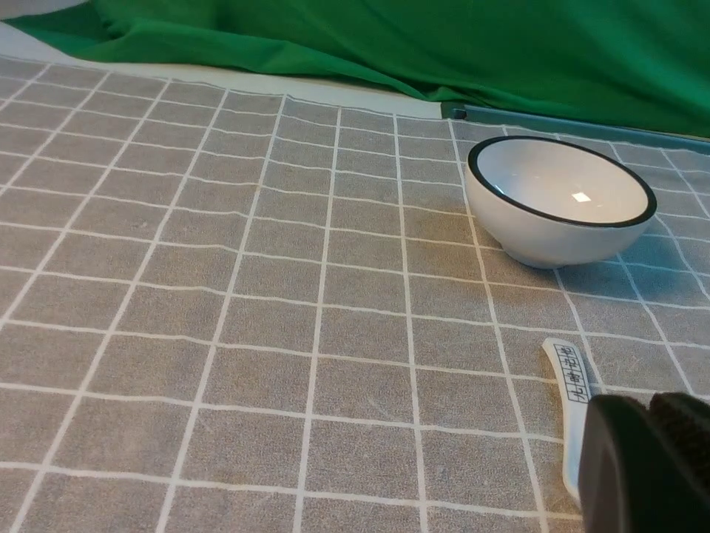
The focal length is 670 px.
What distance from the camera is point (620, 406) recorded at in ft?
0.350

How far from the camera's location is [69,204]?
38.8cm

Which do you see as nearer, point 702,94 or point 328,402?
point 328,402

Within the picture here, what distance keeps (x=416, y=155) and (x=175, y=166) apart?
0.177m

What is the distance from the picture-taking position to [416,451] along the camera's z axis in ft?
0.912

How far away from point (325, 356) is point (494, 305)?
107 mm

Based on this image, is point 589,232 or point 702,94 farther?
point 702,94

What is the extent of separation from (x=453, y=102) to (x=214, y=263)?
1.071 ft

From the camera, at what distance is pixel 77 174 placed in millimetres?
415

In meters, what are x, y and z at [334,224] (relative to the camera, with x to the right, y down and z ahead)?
(-0.012, -0.026, 0.412)

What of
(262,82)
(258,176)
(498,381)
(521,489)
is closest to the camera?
(521,489)

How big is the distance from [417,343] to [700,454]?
24.2 centimetres

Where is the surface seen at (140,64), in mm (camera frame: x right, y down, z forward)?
(-179, -169, 569)

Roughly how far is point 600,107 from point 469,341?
37.3 cm

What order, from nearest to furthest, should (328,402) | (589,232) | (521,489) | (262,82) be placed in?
(521,489) < (328,402) < (589,232) < (262,82)

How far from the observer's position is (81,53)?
56.1 centimetres

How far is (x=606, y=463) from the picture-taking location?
10.1cm

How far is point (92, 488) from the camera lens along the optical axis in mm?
245

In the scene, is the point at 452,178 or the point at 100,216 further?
the point at 452,178

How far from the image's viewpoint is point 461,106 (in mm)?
594

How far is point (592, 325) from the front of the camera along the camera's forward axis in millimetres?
367

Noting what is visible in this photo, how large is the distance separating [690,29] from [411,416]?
0.484m

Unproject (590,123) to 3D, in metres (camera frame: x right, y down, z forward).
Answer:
(0.218, -0.132, 0.614)
